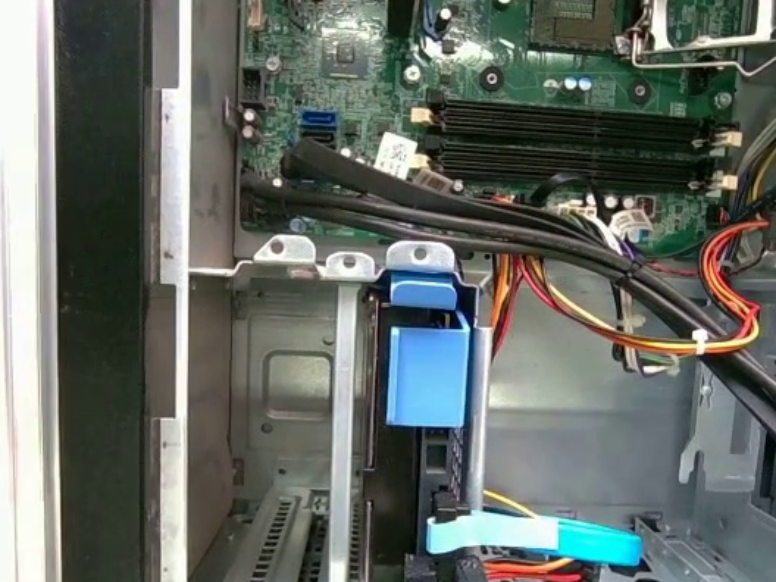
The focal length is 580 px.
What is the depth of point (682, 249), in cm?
29.7
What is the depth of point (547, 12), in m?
0.28
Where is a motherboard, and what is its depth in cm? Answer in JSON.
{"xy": [501, 78], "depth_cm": 28.0}
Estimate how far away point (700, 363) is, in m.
0.26
